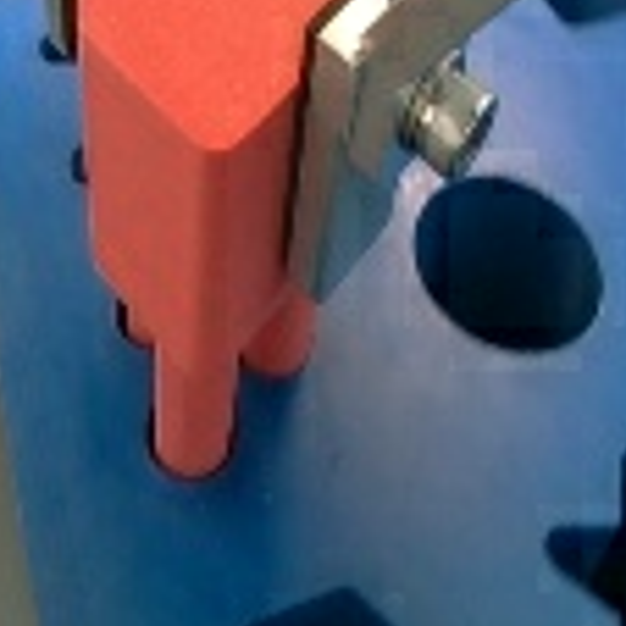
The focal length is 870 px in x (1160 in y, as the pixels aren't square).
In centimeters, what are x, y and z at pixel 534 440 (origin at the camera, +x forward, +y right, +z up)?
(19.2, 4.5, -2.0)

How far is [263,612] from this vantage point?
0.164 m

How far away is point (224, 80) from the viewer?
0.403 ft

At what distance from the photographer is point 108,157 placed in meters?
0.134

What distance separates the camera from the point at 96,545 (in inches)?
6.56

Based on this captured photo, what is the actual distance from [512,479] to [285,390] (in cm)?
4.8

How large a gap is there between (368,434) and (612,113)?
0.354ft

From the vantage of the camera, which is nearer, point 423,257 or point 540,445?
point 540,445

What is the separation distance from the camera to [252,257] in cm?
13.8

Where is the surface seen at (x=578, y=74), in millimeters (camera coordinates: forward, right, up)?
(253, 72, 50)

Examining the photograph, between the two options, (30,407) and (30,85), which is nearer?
(30,407)

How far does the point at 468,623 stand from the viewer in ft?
0.554

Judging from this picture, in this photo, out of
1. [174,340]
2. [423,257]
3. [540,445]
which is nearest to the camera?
[174,340]

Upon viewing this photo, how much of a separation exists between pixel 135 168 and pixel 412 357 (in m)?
0.087

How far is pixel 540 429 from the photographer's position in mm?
193

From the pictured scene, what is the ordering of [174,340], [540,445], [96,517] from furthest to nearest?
[540,445] → [96,517] → [174,340]

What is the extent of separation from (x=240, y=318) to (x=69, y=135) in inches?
3.95

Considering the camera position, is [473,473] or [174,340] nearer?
[174,340]

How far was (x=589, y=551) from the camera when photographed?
0.188 m

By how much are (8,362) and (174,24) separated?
8.4 centimetres

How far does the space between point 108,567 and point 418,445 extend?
67mm

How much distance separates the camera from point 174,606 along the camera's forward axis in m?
0.162

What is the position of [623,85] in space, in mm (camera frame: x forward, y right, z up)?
(252, 83, 47)
